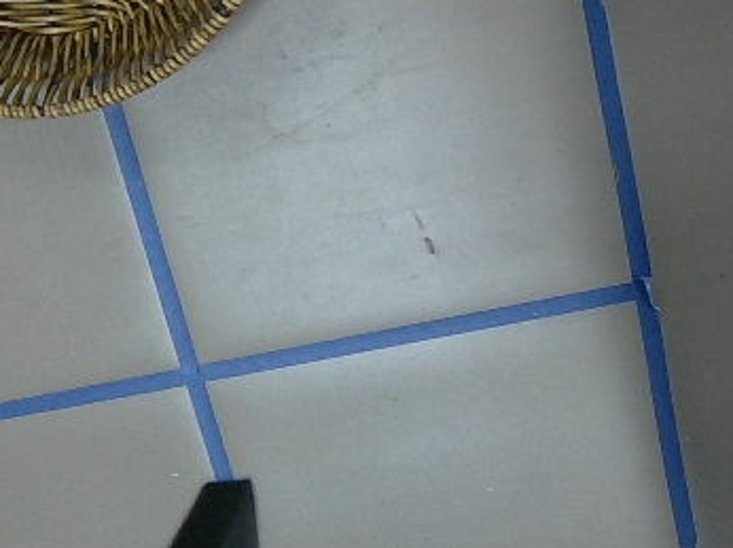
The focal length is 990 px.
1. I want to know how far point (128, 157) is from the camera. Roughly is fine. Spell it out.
fifty centimetres
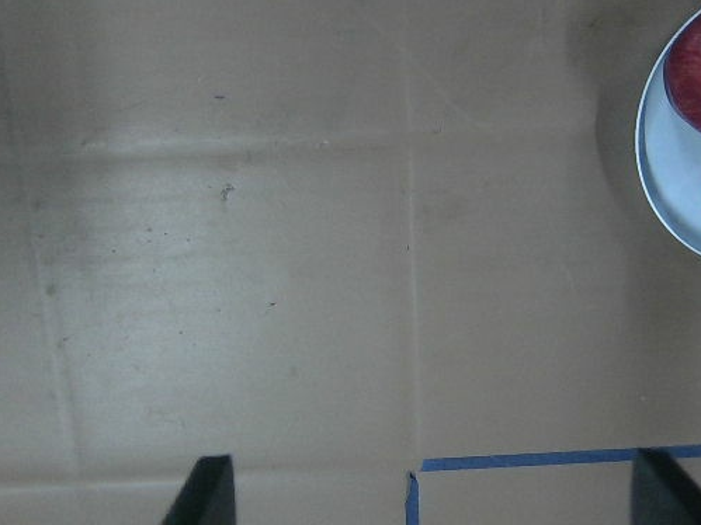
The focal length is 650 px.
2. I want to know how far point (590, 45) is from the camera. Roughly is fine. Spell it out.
forty centimetres
